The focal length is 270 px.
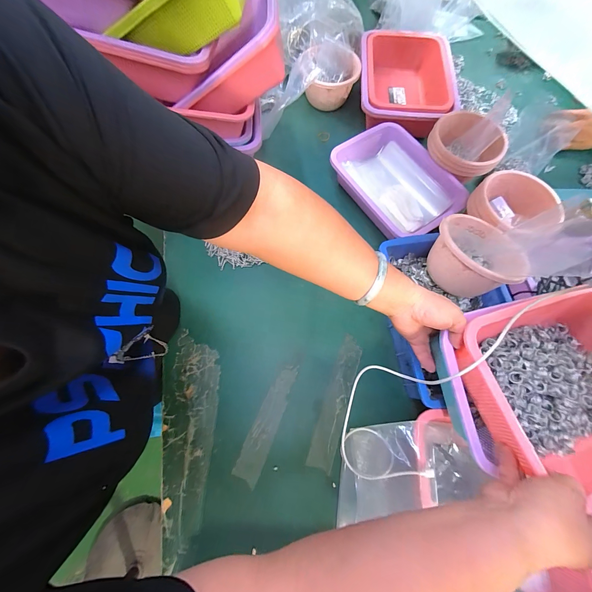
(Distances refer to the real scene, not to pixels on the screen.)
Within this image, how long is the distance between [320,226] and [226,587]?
288 millimetres

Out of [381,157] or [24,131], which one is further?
[381,157]

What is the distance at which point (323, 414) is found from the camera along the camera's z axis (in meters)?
0.470

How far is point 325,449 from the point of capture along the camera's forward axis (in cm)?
45.0

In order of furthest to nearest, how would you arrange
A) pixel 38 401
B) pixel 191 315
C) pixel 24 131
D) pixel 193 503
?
pixel 191 315 → pixel 193 503 → pixel 38 401 → pixel 24 131

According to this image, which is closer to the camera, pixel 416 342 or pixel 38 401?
pixel 38 401

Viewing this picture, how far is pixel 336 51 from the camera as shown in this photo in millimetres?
637

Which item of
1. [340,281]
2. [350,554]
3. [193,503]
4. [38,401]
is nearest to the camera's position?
[38,401]

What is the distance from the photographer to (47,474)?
0.524 ft

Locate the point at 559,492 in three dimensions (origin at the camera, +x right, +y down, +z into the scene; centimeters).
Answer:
(21.6, 16.1, 22.0)

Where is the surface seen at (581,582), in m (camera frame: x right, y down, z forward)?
(0.422, 0.423, 0.395)

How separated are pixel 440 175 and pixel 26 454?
2.360 feet

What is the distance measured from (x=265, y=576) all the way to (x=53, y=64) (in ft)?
1.063

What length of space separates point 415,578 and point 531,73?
1156 millimetres

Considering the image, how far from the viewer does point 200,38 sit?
398mm

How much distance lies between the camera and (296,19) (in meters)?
0.628

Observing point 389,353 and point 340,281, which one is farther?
point 389,353

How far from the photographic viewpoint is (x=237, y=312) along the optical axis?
0.532 m

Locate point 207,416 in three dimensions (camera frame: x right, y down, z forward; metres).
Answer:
(-0.154, 0.209, 0.465)

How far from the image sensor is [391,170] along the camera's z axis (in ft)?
2.058

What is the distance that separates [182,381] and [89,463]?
306mm

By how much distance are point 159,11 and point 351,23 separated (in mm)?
533

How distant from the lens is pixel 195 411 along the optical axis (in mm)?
466
